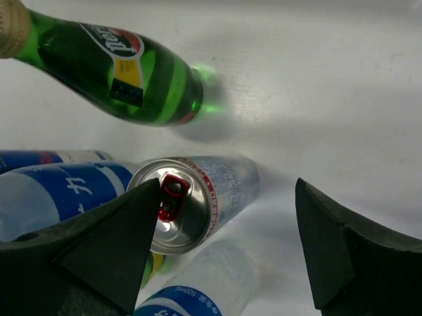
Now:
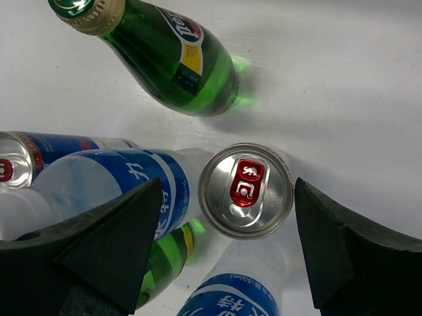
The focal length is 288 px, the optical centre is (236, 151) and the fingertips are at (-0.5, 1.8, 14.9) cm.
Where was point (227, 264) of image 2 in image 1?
[184, 275]
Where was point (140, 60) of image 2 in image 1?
[72, 78]
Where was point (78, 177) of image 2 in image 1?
[13, 194]
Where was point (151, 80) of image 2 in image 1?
[93, 96]
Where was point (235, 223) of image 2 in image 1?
[160, 237]
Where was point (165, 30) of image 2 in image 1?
[91, 47]
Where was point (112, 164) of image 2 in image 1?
[50, 180]
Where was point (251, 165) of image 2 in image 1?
[176, 180]
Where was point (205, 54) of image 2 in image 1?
[152, 67]
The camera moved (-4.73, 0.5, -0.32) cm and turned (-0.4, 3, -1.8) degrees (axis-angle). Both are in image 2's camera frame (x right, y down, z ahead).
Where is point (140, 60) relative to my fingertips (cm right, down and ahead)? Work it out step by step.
In image 1: (72, 78)
Lens distortion: small
Without the rotation = (72, 78) rotated by (0.4, -3, 1.8) degrees = (54, 68)
Disparity in x = 54 - 140 = -86 px
Pixels from centre = 54 - 236 = -182 px
Depth = (focal length * move right - pixels from centre * move ahead) / disparity = (288 * (-4.73) - (-182) * (-0.32)) / (-86) = (-1362.24 - 58.24) / (-86) = -1420.48 / (-86) = 16.5 cm
Right of the camera = (x - centre x) * depth / focal length = (140 - 236) * 16.5 / 288 = -5.5 cm
Down from the camera = (y - centre y) * depth / focal length = (60 - 151) * 16.5 / 288 = -5.2 cm
From the fingertips = (right, down, depth) - fingertips = (-5.5, -5.2, 16.5) - (-0.5, 1.8, 14.9) = (-5.0, -7.0, 1.6) cm
Between the fingers? no
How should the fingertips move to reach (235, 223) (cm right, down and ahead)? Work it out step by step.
In image 1: (160, 237)
Lens distortion: small
Without the rotation = (160, 237) rotated by (0.4, -3, 1.8) degrees = (141, 233)
Disparity in x = 141 - 235 = -94 px
Pixels from centre = 141 - 236 = -95 px
Depth = (focal length * move right - pixels from centre * move ahead) / disparity = (288 * (-4.73) - (-95) * (-0.32)) / (-94) = (-1362.24 - 30.4) / (-94) = -1392.64 / (-94) = 14.8 cm
Right of the camera = (x - centre x) * depth / focal length = (235 - 236) * 14.8 / 288 = -0.1 cm
Down from the camera = (y - centre y) * depth / focal length = (223 - 151) * 14.8 / 288 = 3.7 cm
From the fingertips = (right, down, depth) - fingertips = (-0.1, 3.7, 14.8) - (-0.5, 1.8, 14.9) = (0.4, 1.9, -0.1) cm
Between the fingers? maybe
